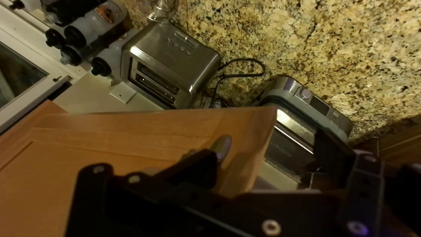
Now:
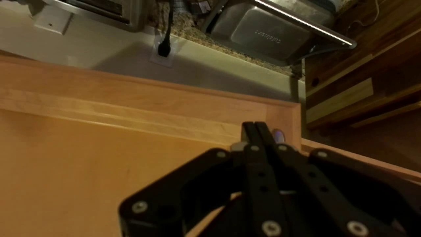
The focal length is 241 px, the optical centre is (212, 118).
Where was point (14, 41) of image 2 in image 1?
[91, 101]
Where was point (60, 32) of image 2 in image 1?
[124, 102]
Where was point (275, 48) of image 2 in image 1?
[286, 159]
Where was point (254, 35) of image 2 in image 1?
[269, 144]
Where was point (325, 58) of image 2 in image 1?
[330, 179]
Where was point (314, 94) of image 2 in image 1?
hidden
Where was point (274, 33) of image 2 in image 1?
[286, 148]
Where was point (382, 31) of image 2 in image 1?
hidden
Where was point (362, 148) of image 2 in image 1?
out of view
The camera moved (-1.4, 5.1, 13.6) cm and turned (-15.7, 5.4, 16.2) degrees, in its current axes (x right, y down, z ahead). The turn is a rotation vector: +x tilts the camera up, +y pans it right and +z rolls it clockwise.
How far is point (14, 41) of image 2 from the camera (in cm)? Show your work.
In image 1: (91, 101)
Lens distortion: small
With the camera's turn undone = (91, 101) rotated by (15.7, -5.4, -16.2) degrees = (46, 72)
Parallax in x = 46 − 14 = 32 px
Pixels from centre = 46 − 212 = -166 px
Depth = (focal length × move right − pixels from centre × move ahead) / parallax = (241 × (-1.4) − (-166) × 13.6) / 32 = (-337.4 − (-2257.6)) / 32 = 1920.2 / 32 = 60.0 cm
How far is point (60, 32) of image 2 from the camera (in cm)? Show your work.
In image 1: (124, 102)
Lens distortion: small
With the camera's turn undone = (124, 102) rotated by (15.7, -5.4, -16.2) degrees = (82, 63)
Parallax in y = 63 − 32 = 31 px
Pixels from centre = 63 − 118 = -55 px
Depth = (focal length × move down − pixels from centre × move ahead) / parallax = (241 × 5.1 − (-55) × 13.6) / 31 = (1229.1 − (-748)) / 31 = 1977.1 / 31 = 63.8 cm
